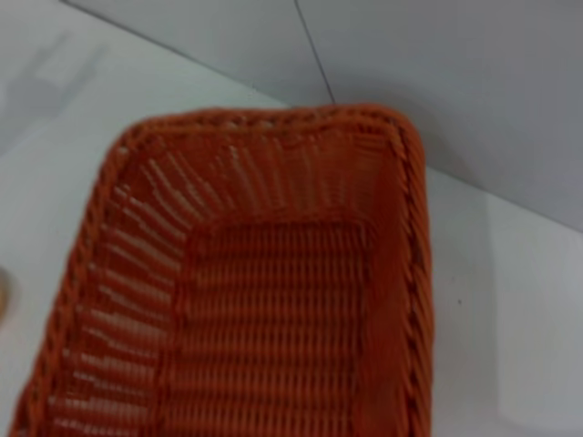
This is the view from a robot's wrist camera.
1. Compute the norm of the vector from the point at 159,343 to the point at 527,33. Report lengths in centimetres.
27.9
2. How far is the orange basket at 274,291 away from the point at 501,108? Report lengths in centimetres.
18.0
3. does the orange basket at 274,291 exceed 90 cm in distance from the camera
(yes/no)
No.
